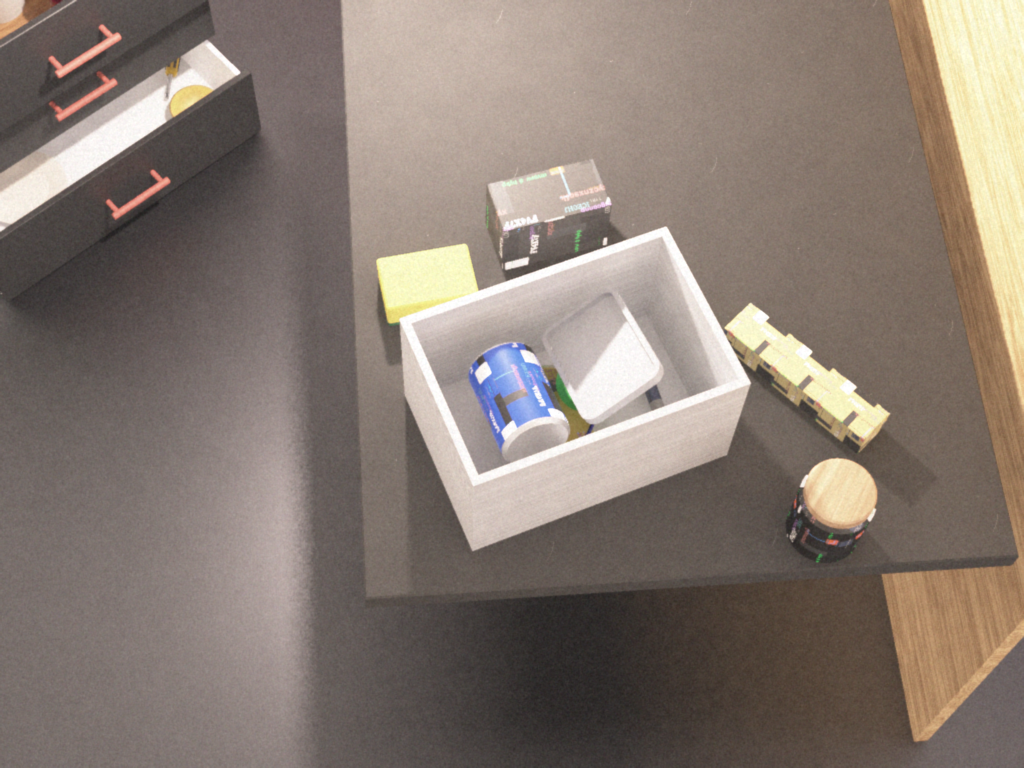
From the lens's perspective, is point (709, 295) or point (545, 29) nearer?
point (709, 295)

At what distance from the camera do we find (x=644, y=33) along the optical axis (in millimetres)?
2082

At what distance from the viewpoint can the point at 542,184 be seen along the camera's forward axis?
1.873 metres

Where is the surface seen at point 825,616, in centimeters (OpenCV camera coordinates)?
(47.0, 34.8, 248.8)

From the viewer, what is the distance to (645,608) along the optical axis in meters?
2.486

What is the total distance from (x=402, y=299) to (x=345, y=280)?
902 millimetres

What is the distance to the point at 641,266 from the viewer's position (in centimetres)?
178.4

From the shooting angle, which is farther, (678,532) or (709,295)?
(709,295)

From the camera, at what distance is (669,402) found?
184.0cm

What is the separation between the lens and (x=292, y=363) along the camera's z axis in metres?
2.661

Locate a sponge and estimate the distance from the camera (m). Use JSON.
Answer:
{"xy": [424, 280], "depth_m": 1.861}

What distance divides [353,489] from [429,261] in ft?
2.519

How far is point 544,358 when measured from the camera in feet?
5.843

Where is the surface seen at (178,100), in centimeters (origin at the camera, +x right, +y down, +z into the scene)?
(-57.3, -48.7, 285.3)

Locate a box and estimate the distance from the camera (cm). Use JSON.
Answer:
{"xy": [547, 214], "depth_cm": 185.5}

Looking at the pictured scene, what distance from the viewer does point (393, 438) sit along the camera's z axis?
1.814 metres

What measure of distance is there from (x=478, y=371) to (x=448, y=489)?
0.478ft

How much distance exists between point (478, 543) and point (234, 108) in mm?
1265

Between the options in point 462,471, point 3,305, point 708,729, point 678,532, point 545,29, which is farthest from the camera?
point 3,305
